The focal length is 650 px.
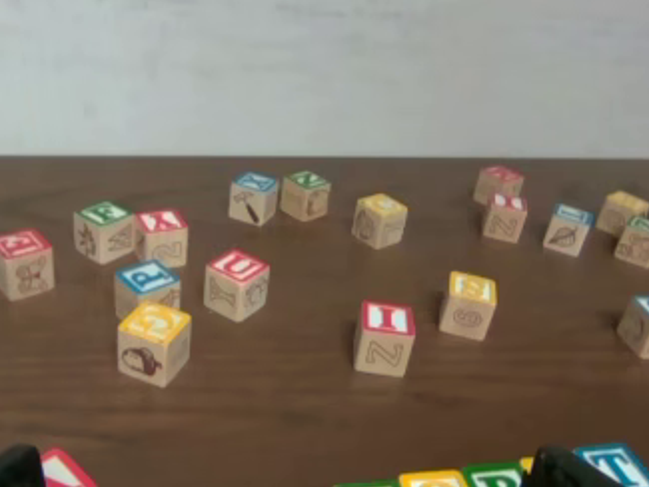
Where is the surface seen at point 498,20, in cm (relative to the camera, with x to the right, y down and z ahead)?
(17.2, -22.2, 66.1)

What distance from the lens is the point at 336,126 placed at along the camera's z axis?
0.661 metres

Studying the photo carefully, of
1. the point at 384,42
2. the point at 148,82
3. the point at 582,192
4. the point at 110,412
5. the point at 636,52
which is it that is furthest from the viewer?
the point at 636,52

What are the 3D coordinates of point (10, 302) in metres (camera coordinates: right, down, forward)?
(-0.193, 0.036, 0.386)

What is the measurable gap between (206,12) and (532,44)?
0.340 metres

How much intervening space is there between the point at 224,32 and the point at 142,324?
0.332 m

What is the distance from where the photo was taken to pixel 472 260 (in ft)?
1.712

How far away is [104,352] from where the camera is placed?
0.362m

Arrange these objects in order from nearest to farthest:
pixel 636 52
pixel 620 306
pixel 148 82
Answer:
pixel 620 306 → pixel 148 82 → pixel 636 52

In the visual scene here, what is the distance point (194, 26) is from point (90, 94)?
110 millimetres

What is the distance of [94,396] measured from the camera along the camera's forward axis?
1.087 feet

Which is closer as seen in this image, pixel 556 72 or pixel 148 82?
pixel 148 82

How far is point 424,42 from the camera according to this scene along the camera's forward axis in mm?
647

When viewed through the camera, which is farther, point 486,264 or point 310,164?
point 310,164

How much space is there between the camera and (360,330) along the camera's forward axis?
0.375 meters

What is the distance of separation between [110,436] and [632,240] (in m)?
0.444

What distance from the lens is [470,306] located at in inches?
16.43

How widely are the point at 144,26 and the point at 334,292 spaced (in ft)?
0.959

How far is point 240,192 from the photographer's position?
0.510 metres

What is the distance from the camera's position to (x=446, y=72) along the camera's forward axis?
0.671 metres

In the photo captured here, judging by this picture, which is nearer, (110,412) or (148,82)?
(110,412)

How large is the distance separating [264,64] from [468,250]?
0.829ft

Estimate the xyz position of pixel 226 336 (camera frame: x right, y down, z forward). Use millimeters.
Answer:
(-60, 57, 392)
